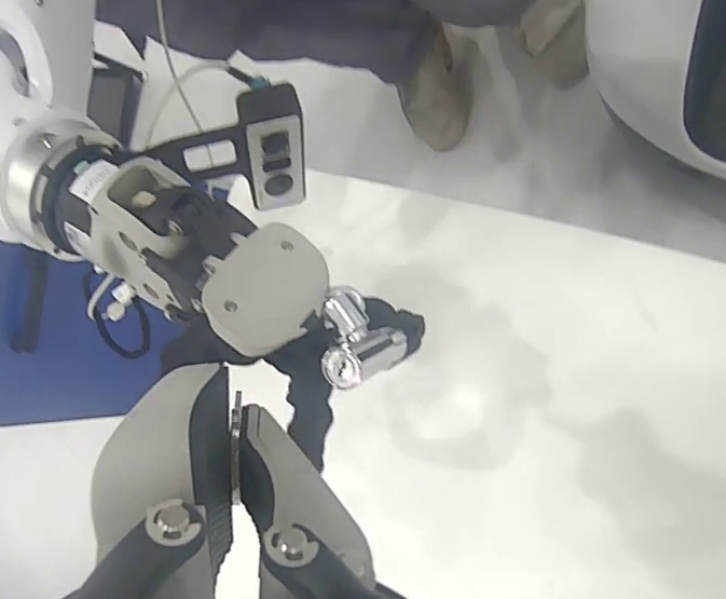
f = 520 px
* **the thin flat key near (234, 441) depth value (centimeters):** 12
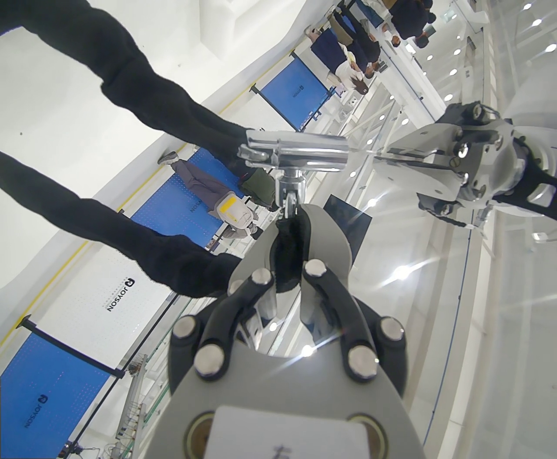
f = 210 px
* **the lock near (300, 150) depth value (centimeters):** 10
